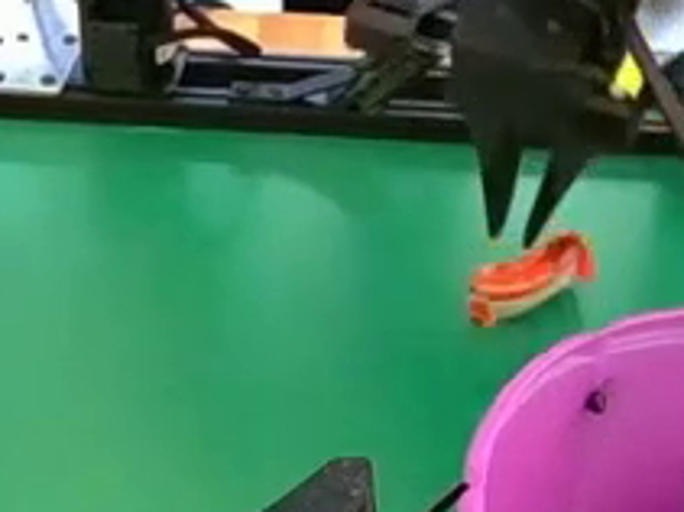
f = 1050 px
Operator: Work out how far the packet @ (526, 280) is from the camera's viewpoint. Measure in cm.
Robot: about 51.1 centimeters
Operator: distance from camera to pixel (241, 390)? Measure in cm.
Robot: about 46.8 centimeters
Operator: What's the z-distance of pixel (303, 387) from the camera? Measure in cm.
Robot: about 47.2 centimeters
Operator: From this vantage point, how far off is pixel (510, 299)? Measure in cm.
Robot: about 50.8 centimeters
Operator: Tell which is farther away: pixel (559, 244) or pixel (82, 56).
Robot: pixel (82, 56)
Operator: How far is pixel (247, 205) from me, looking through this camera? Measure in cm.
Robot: about 58.3 centimeters
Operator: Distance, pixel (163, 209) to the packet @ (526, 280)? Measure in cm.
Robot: about 20.2 centimeters
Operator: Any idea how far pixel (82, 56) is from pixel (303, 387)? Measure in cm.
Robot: about 27.6 centimeters
